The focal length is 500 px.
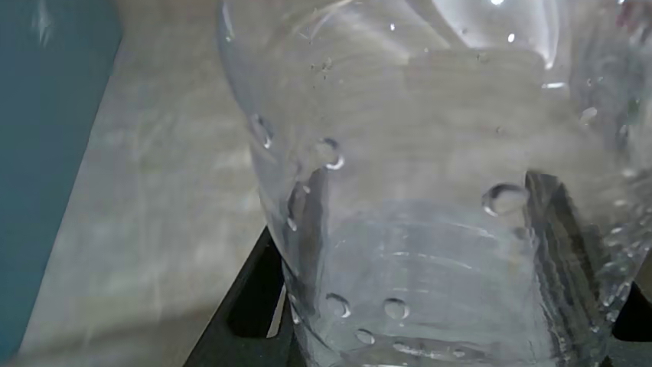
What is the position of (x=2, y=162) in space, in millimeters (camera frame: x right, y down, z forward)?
(-194, -12, 329)

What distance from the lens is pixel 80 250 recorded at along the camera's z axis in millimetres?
369

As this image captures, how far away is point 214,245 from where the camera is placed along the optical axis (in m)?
0.344

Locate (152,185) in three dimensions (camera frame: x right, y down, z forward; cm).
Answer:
(-13.6, 0.3, 42.0)

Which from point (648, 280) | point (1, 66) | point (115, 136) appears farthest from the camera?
point (648, 280)

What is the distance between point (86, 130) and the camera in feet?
1.588

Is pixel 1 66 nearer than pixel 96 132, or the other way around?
pixel 1 66

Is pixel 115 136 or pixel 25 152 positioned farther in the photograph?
pixel 115 136

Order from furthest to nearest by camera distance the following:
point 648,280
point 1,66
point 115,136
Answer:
point 648,280 → point 115,136 → point 1,66

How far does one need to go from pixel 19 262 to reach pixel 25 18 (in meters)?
0.185

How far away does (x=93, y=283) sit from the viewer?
337mm

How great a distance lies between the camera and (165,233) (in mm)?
365

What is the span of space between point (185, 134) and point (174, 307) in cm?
21.7

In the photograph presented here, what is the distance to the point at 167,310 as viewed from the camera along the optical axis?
1.001ft

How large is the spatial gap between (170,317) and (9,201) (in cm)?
12.5

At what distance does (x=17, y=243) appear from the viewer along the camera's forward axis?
1.076 ft

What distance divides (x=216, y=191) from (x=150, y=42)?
1.198 feet

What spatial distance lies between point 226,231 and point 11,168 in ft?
0.443

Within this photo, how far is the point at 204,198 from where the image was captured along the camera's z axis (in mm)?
392

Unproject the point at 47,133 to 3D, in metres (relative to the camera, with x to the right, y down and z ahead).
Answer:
(-0.205, -0.036, 0.400)

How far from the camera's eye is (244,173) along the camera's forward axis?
1.346ft

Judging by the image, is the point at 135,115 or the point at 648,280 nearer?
the point at 135,115

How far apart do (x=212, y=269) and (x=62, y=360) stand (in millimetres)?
93
